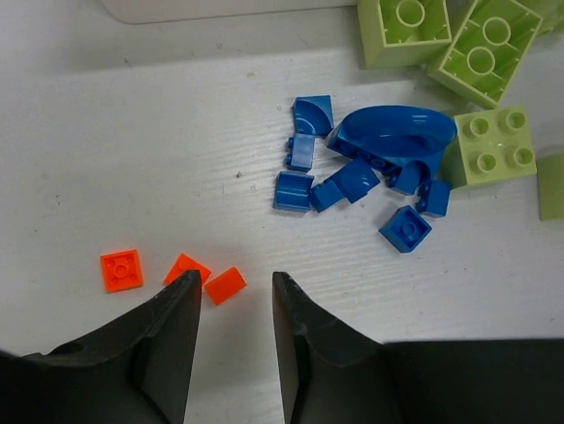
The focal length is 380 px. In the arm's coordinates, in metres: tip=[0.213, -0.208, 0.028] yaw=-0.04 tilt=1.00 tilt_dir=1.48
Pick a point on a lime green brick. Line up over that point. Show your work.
Lime green brick: at (405, 33)
Where the gripper would land: (240, 279)
Offset right in the image: about 0.073 m
Offset up in the image: about 0.107 m
Image right, in the arm's axes = (cos(yaw), sin(yaw)) = (cos(-0.04), sin(-0.04)) = (0.999, -0.040)
Image up, in the arm's axes = (-sin(yaw), cos(yaw)) = (0.040, 0.999)
Move = offset right * image right + offset up * image up = 0.073 * (0.999, -0.040) + 0.107 * (0.040, 0.999) = (0.077, 0.104) m
Goal = tip + move = (0.213, -0.208) + (0.077, 0.104) = (0.290, -0.104) m
Distance to move = sqrt(0.077^2 + 0.104^2) = 0.129 m
Already lined up (within 0.02 m)? 0.129 >= 0.02, so no
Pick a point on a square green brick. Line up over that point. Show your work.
Square green brick: at (546, 194)
Where the gripper would land: (240, 279)
Offset right in the image: about 0.152 m
Offset up in the image: about 0.040 m
Image right, in the arm's axes = (cos(yaw), sin(yaw)) = (cos(-0.04), sin(-0.04)) = (0.999, -0.040)
Image up, in the arm's axes = (-sin(yaw), cos(yaw)) = (0.040, 0.999)
Move = offset right * image right + offset up * image up = 0.152 * (0.999, -0.040) + 0.040 * (0.040, 0.999) = (0.153, 0.034) m
Goal = tip + move = (0.213, -0.208) + (0.153, 0.034) = (0.366, -0.174) m
Distance to move = sqrt(0.153^2 + 0.034^2) = 0.157 m
Already lined up (within 0.02 m)? 0.157 >= 0.02, so no
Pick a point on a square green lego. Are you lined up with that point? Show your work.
Square green lego: at (493, 38)
Where the gripper would land: (240, 279)
Offset right in the image: about 0.116 m
Offset up in the image: about 0.109 m
Image right, in the arm's axes = (cos(yaw), sin(yaw)) = (cos(-0.04), sin(-0.04)) = (0.999, -0.040)
Image up, in the arm's axes = (-sin(yaw), cos(yaw)) = (0.040, 0.999)
Move = offset right * image right + offset up * image up = 0.116 * (0.999, -0.040) + 0.109 * (0.040, 0.999) = (0.120, 0.104) m
Goal = tip + move = (0.213, -0.208) + (0.120, 0.104) = (0.333, -0.104) m
Distance to move = sqrt(0.120^2 + 0.104^2) = 0.159 m
Lined up (within 0.02 m)? 0.159 >= 0.02, so no
